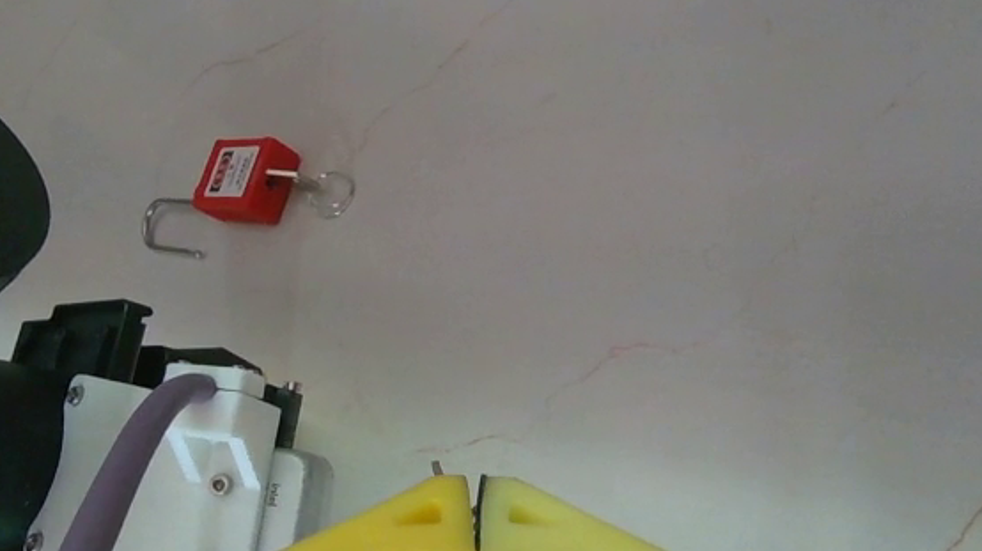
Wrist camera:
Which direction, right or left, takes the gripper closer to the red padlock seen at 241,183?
left
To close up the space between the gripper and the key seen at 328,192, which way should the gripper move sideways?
left
